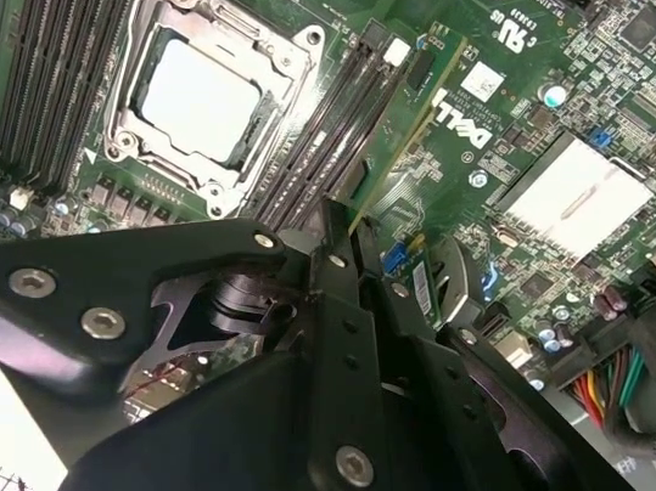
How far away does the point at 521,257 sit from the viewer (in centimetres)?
23.7

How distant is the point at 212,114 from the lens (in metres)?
0.21

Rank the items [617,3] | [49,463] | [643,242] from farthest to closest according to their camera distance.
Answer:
[643,242] > [617,3] > [49,463]

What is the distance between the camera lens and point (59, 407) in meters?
0.07

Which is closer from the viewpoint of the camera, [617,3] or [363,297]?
[363,297]

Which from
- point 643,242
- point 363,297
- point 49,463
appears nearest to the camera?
point 49,463

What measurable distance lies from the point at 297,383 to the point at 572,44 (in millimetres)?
177

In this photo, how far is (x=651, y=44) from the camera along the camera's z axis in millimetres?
186

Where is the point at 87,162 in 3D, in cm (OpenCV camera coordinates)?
(-11.8, -4.1, 23.0)

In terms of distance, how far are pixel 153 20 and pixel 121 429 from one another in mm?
173

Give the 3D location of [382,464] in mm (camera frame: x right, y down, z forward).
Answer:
(7, 30, 65)

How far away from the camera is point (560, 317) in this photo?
0.25 meters

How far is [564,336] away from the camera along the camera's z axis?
247mm

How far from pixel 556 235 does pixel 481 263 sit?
0.122 feet

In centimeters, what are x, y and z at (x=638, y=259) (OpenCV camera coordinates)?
(14.6, 0.7, 23.2)

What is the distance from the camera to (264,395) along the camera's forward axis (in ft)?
0.25

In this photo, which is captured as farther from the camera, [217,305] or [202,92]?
[202,92]

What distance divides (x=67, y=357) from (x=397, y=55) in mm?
155

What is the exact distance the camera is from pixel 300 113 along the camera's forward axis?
0.21m

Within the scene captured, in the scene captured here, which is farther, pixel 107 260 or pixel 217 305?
pixel 217 305

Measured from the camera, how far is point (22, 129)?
0.22 m

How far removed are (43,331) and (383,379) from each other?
0.224 feet

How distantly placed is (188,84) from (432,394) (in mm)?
166
